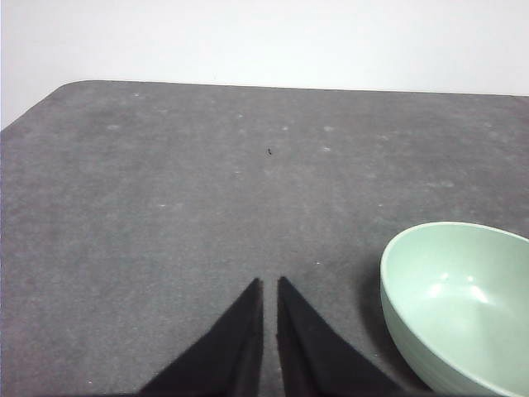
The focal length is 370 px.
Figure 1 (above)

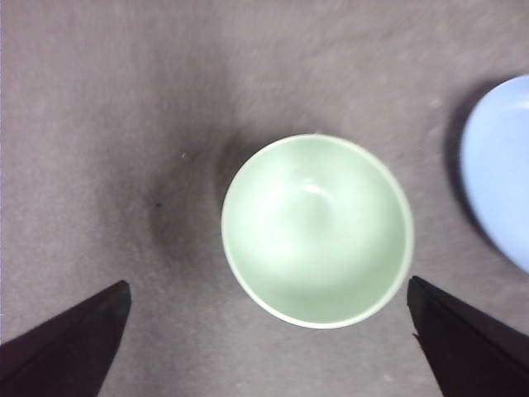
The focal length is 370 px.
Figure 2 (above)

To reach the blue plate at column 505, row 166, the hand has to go right.
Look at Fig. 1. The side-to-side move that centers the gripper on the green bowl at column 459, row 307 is 13.4 cm to the right.
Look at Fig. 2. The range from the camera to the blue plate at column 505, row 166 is 35.0 cm.
